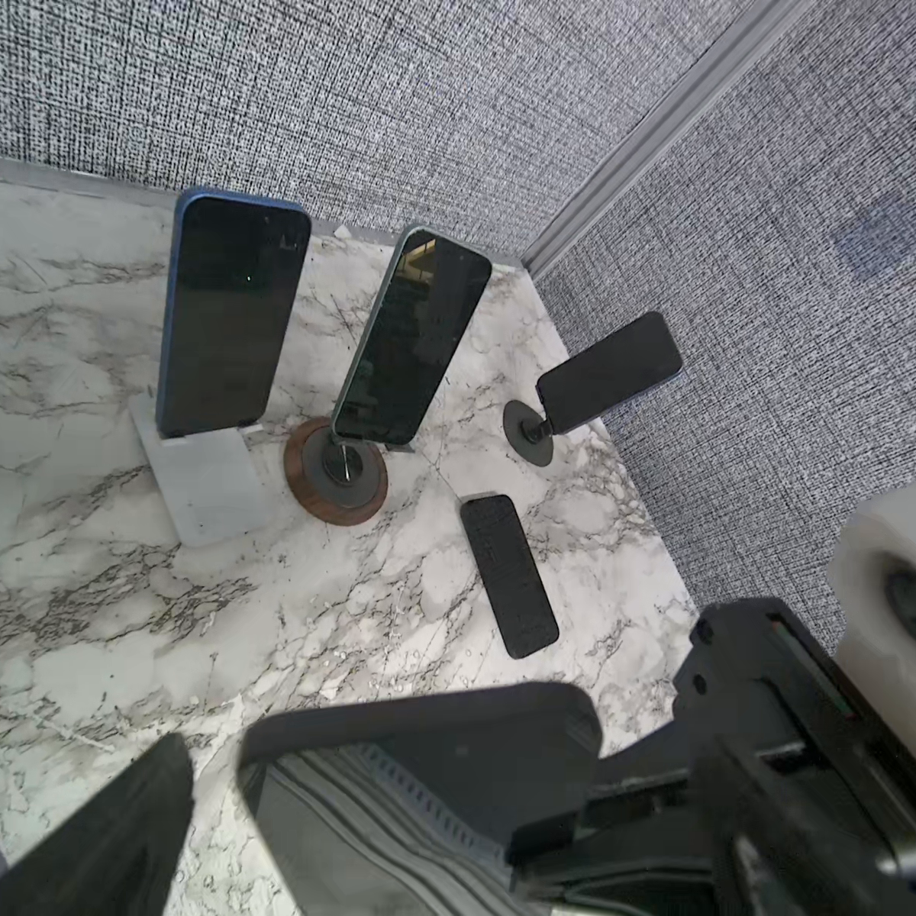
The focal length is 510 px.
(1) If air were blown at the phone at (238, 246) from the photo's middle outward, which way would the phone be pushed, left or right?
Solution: left
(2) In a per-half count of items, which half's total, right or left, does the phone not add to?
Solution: right
